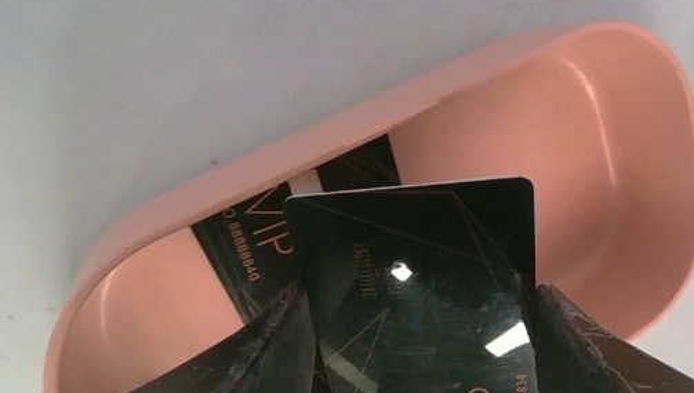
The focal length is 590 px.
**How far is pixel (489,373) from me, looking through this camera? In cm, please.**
I'd say 14.3 cm.

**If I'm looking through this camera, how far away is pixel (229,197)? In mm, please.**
The camera is 135 mm from pixel (229,197).

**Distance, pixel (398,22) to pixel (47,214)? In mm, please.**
Somewhere around 109 mm.

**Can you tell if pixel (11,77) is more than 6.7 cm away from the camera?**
Yes.

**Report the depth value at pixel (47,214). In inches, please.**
That's 6.4 in.

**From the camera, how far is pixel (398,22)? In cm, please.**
I'd say 18.1 cm.

